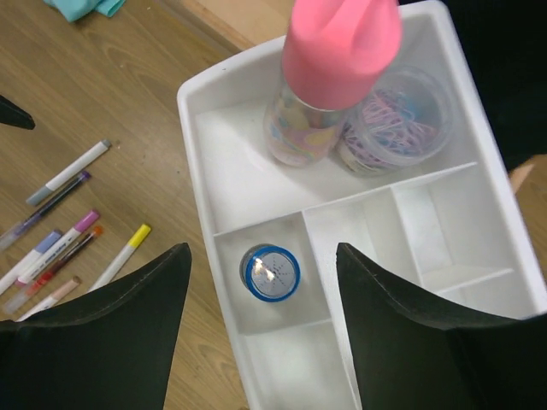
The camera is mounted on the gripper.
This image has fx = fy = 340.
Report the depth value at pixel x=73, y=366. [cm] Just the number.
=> 6.4
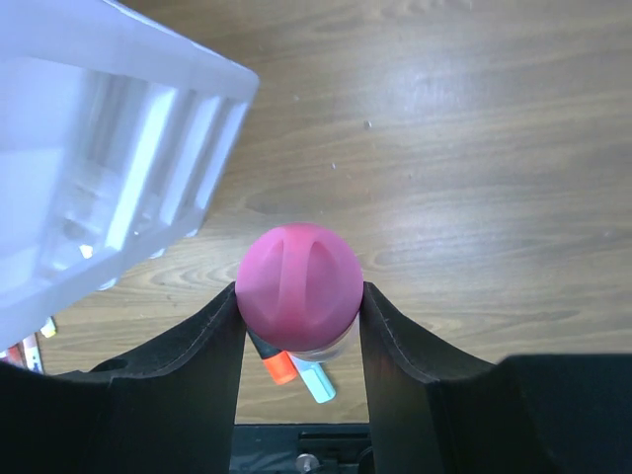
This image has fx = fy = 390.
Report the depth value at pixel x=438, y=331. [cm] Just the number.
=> 39.1
